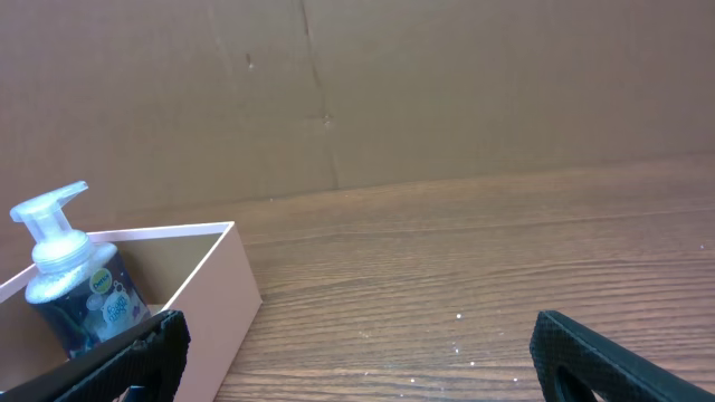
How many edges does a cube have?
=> A cube has twelve edges.
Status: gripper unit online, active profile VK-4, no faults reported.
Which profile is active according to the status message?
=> Profile VK-4
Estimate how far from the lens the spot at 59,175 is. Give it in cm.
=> 68.0
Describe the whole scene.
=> A pump bottle with a clear top and a dark body sits in an open, pale pinkish box on the left of a brown wood-grain surface. Two black gripper fingers reach in from the bottom corners, and a plain brown panel stands behind. The rest of the surface is mostly bare, apart from a few small light specks.
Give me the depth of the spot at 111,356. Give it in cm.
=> 6.8
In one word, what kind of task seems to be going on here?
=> Packing
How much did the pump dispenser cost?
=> The photo gives no way to tell what it cost.
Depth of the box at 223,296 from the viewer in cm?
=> 32.5
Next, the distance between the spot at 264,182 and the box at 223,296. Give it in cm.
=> 34.9
